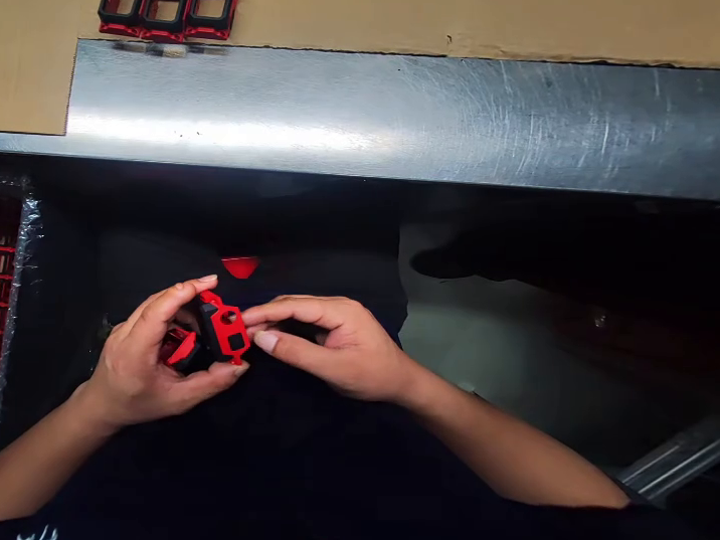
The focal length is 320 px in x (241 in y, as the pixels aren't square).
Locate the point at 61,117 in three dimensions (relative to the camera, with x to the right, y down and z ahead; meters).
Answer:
(-0.206, -0.150, 0.156)

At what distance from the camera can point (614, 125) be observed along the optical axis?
0.320 m

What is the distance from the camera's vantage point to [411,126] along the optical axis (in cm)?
26.2

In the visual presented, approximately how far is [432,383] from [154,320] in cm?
19.4

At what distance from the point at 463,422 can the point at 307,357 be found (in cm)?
12.7

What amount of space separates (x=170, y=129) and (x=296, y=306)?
197 millimetres

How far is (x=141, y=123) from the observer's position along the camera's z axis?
18.3 centimetres

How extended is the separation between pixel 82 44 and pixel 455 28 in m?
0.278

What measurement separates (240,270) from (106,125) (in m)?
0.370

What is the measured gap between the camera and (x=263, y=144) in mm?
223

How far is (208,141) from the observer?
0.676 ft

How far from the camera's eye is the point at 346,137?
246mm

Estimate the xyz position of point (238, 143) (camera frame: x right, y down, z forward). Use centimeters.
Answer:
(-8.0, -12.5, 21.5)

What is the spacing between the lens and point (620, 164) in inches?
12.91

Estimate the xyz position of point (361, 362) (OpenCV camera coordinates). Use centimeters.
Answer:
(-0.2, 7.3, 22.3)

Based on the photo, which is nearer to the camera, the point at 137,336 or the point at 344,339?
the point at 137,336

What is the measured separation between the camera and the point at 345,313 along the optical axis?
237 mm

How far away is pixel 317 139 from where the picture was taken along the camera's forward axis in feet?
0.781

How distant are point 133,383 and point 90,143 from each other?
0.230m
